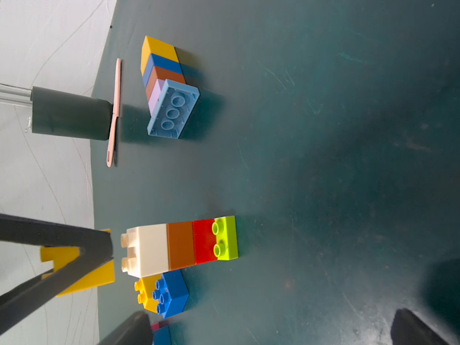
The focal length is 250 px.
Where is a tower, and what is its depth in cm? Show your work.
Location: (180, 246)
Edges: (126, 253), (236, 241)
Size in the image = √((236 − 126)² + (253 − 241)²) = 111 px
Real size ≈ 7.9 cm
Depth = focal length × real size ÷ size in the image = 250 × 7.9 ÷ 111 = 17.8 cm
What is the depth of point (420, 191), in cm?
10.8
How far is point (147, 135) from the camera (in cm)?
35.9
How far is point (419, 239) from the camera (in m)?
0.108
